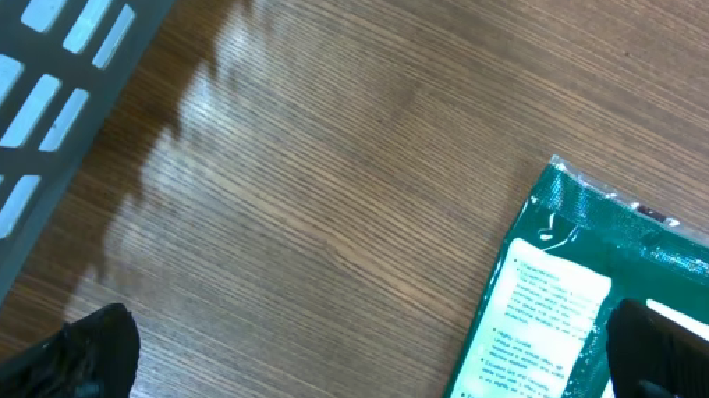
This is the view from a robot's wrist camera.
Under 34 cm from my fingertips to the packet at <596, 251>? Write 1 for yes and 0 for no.
1
